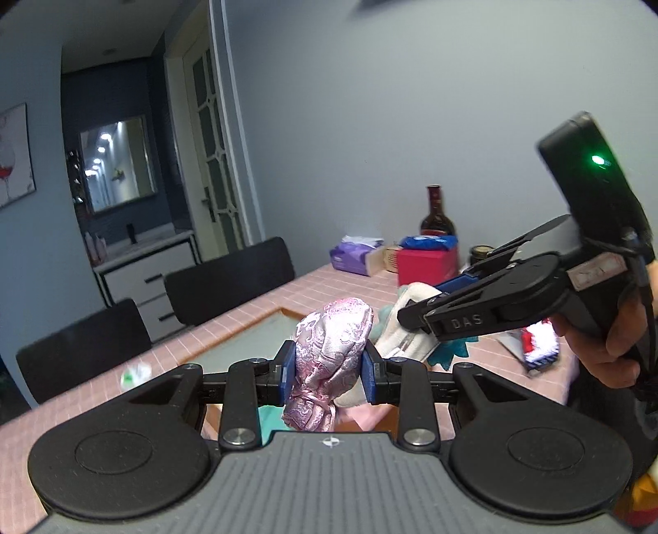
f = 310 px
1. Measured from the camera, is the pink brocade pouch farther than point <202, 170>? True or false?
false
2. At which pixel can you see a glove, and how far away, in meters?
<392, 340>, 0.234 m
3. Does point <359, 114> appear deeper in the image than point <126, 94>? True or false?
false
4. Need the farther of point <163, 264> and point <312, 66> from the camera.
point <163, 264>
